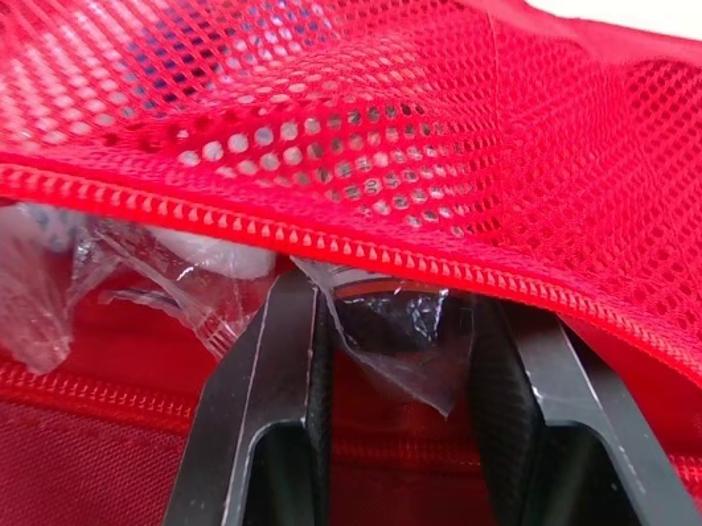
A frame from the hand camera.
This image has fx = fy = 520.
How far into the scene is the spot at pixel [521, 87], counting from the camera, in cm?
11.6 cm.
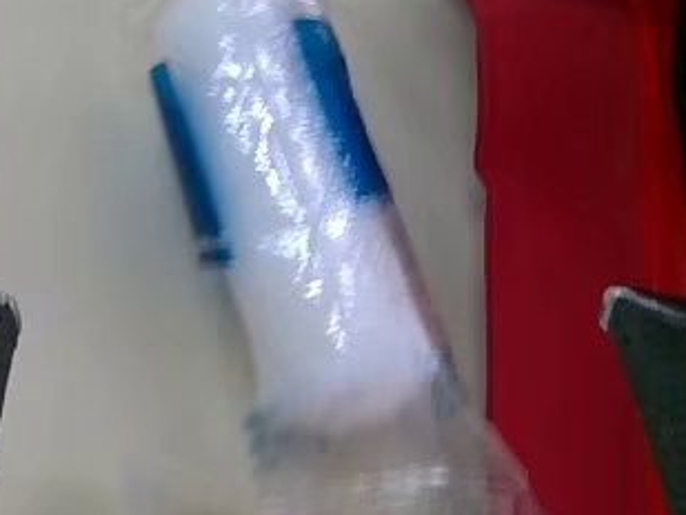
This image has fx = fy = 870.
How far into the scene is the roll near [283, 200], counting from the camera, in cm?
15.0 cm.
